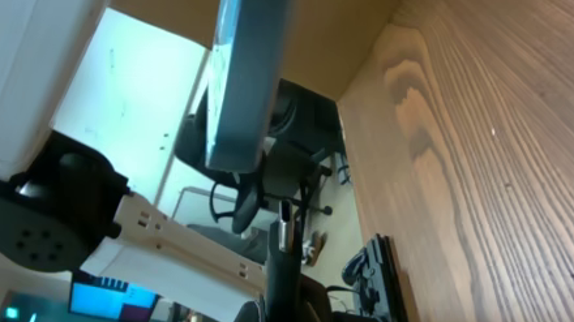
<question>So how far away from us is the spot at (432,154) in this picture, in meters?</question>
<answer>~0.54 meters</answer>
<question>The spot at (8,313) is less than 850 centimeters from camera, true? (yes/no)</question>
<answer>Yes</answer>
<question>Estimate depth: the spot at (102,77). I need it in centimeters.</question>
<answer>~282 centimeters</answer>
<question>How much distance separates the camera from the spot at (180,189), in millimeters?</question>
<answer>~3380 millimeters</answer>
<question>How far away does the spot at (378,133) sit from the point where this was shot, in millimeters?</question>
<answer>~692 millimeters</answer>
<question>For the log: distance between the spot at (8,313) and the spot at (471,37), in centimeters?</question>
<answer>~463 centimeters</answer>
